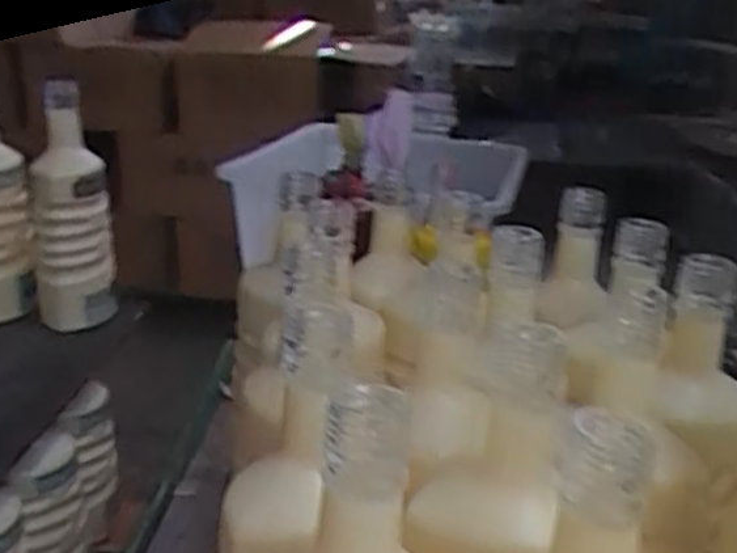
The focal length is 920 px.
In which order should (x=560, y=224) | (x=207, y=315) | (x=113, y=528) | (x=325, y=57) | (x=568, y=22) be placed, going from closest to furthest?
(x=560, y=224), (x=113, y=528), (x=568, y=22), (x=325, y=57), (x=207, y=315)

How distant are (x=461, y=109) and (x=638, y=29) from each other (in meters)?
0.456

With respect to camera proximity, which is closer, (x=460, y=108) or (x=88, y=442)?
(x=88, y=442)

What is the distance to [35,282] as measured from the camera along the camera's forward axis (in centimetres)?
91.2

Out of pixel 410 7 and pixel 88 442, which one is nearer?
pixel 88 442

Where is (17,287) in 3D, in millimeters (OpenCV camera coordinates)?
(-345, 11, 913)

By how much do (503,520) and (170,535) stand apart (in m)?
0.342

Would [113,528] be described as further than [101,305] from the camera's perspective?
Yes

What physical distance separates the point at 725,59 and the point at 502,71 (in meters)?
0.466

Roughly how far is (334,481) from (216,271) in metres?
1.618

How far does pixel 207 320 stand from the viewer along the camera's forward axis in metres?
1.832

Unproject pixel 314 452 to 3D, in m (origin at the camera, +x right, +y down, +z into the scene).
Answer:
(-0.023, 0.074, 0.389)

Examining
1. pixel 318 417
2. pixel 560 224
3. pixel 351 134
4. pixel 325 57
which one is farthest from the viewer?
pixel 325 57

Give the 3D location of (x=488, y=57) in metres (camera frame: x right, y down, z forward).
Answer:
(0.217, -0.394, 1.650)

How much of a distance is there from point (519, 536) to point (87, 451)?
0.684m

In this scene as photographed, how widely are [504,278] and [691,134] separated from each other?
3.312ft

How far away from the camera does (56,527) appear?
877mm

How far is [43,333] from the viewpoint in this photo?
0.919m

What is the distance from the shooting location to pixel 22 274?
910 millimetres

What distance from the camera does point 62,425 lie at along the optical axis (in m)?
0.922

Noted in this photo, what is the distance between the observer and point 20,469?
0.840 metres

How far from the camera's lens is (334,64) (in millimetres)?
1470

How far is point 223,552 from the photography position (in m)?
0.401
